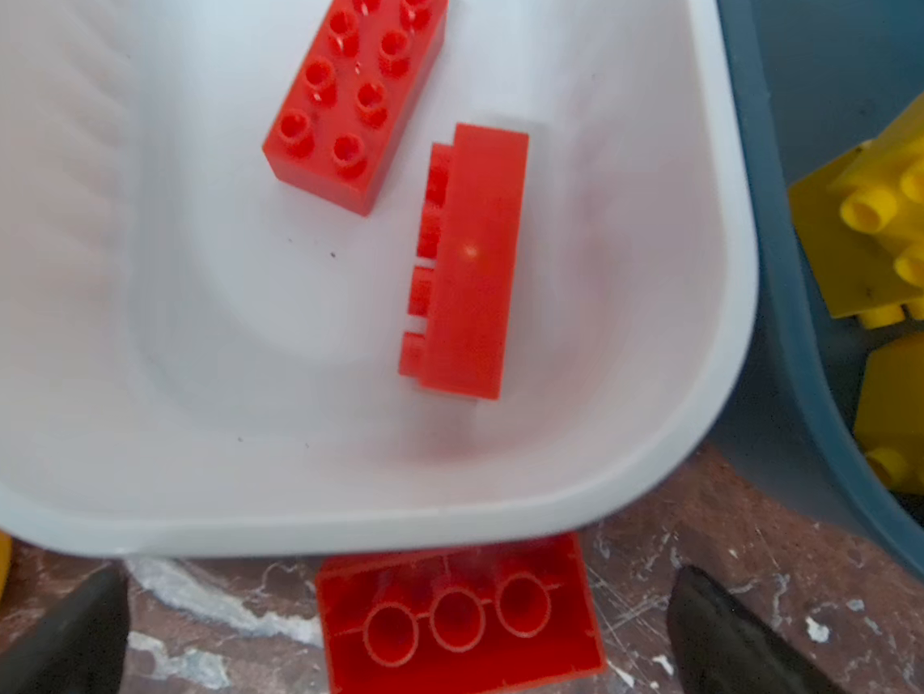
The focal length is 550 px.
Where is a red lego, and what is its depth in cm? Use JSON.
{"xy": [331, 141], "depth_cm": 15.0}
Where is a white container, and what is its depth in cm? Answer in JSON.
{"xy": [142, 320], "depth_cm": 16.1}
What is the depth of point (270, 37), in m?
0.181
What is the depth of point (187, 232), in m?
0.169
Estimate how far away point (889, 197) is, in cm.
12.0
